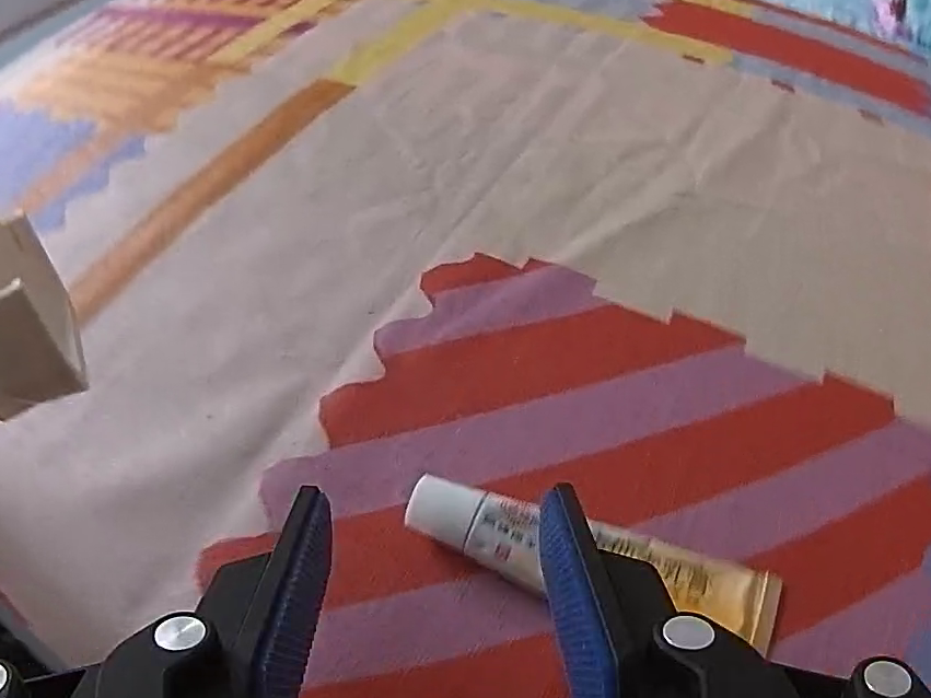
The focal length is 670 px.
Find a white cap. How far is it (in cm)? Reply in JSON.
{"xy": [439, 510], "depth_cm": 15.4}
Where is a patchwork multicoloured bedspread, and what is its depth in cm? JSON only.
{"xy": [372, 213], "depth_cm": 24.5}
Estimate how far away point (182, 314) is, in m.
0.218
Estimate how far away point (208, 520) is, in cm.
16.7
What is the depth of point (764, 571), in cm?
14.8
